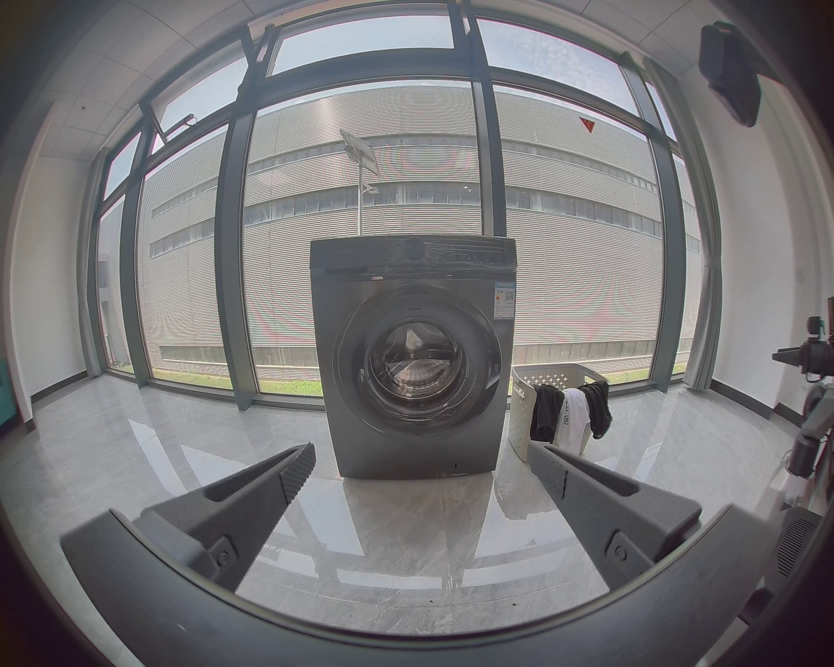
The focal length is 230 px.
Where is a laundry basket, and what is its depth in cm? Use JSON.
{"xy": [566, 376], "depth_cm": 95.6}
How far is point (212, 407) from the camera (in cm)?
115.5
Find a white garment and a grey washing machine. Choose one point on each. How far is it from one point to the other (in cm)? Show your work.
White garment: at (574, 417), depth ≈ 67.6 cm
Grey washing machine: at (415, 316), depth ≈ 63.3 cm
Gap in the image plane ≈ 66.8 cm
Depth gap = 67.6 − 63.3 = 4.3 cm
Straight-line distance = √(gap in the image plane² + depth gap²) = √(66.8² + 4.3²) = 66.9 cm
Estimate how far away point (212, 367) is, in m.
1.27
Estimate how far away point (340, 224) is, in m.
1.11
